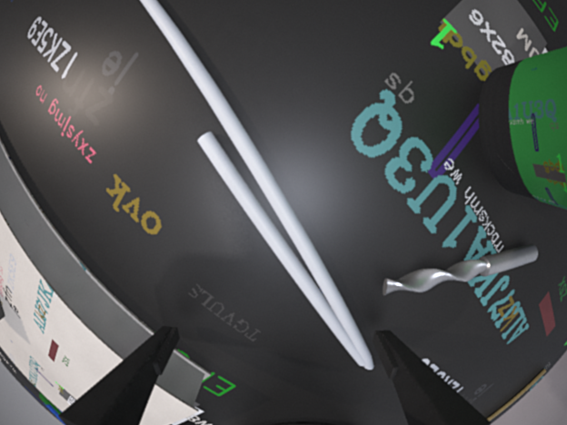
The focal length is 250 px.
The distance from the camera to pixel <252, 332> is 83 mm.
Between pixel <369, 118> and pixel <271, 384>, the one that lies farther from the camera is pixel <271, 384>.
The z-distance from the camera to the book at pixel <43, 281> is 59 mm.
The distance between the lens and pixel <17, 108> is 64 mm.
